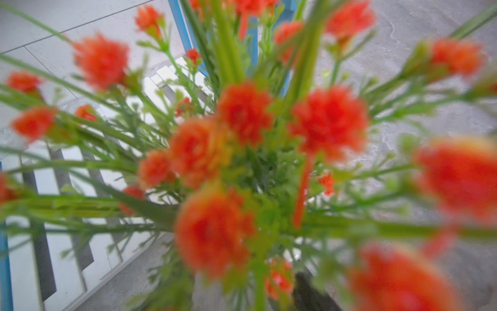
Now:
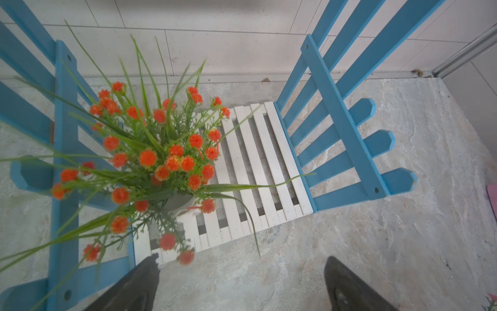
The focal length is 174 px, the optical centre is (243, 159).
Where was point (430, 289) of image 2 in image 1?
out of view
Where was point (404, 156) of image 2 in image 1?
[391, 55]
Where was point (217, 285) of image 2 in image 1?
out of view
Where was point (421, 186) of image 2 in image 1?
hidden
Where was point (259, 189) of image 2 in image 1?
hidden
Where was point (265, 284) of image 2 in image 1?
out of view
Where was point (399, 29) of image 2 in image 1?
out of view
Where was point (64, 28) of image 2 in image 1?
out of view
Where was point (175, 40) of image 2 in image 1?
[47, 57]
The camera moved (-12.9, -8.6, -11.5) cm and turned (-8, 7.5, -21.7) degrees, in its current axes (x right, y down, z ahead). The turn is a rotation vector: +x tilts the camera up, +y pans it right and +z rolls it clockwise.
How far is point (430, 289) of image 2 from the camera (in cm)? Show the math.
Same point in image 1: out of view, so can't triangulate
Depth: about 29.4 cm
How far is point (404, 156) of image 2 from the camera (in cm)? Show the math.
Same point in image 1: (391, 55)
Lens distortion: small, but non-square pixels can throw off triangulation
Depth: about 37.9 cm
